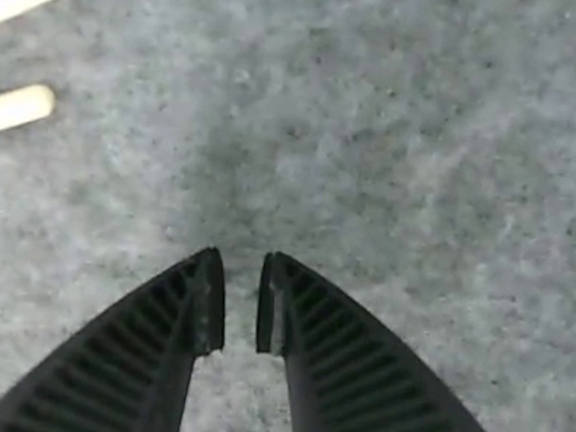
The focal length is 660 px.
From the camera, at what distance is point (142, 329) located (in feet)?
0.344

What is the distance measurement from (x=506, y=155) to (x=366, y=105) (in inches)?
1.08

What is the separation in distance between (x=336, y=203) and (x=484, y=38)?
0.129ft

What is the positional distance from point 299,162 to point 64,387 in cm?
5.5

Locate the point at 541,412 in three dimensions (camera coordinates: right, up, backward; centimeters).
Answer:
(5.1, -3.9, -14.0)

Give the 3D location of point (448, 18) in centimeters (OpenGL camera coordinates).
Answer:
(2.8, 3.4, -11.4)

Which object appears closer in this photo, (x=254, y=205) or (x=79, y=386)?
(x=79, y=386)

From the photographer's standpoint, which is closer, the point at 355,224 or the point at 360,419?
the point at 360,419

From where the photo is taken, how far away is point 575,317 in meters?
0.134

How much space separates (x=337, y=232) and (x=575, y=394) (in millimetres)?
59

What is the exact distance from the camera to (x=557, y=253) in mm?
129

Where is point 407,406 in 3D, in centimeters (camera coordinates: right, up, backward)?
(1.6, -2.5, -9.2)

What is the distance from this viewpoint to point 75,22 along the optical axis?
0.112 m

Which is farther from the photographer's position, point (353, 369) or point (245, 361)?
point (245, 361)

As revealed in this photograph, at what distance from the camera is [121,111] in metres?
0.118

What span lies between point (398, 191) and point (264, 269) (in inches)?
1.13

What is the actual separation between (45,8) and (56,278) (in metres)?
0.051

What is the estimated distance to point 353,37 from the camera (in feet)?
0.377

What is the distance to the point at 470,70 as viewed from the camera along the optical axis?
11.7 centimetres

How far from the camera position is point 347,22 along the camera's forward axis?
11.4 centimetres

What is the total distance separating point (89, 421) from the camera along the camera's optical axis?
0.088 metres
